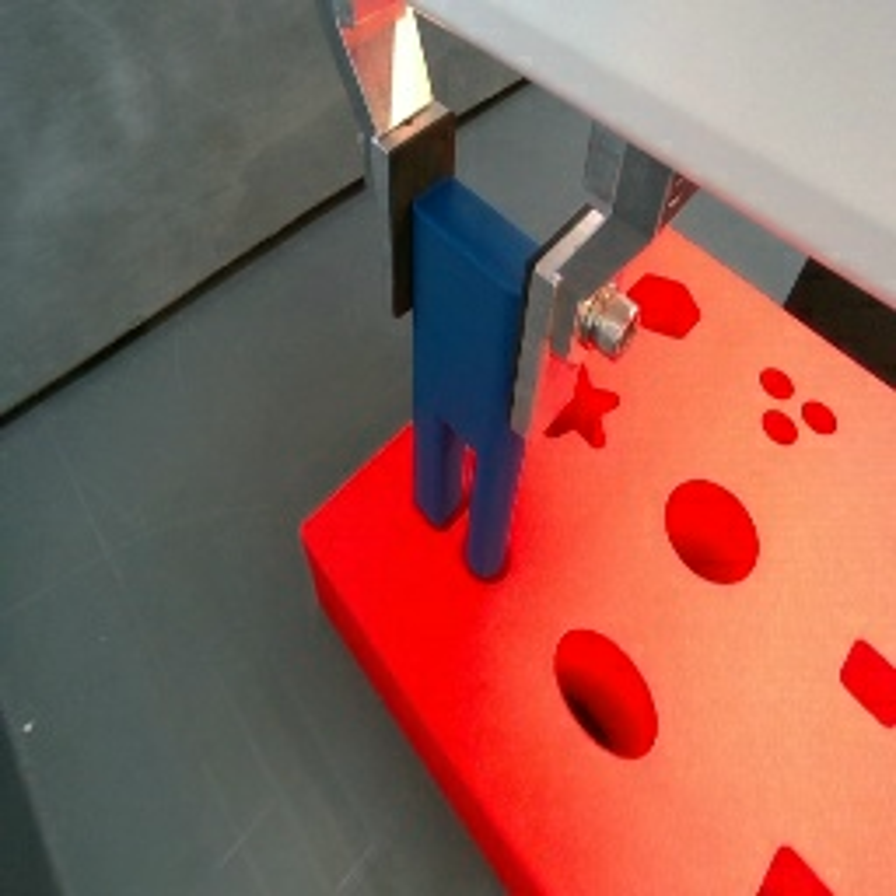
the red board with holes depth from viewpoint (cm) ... 18.6
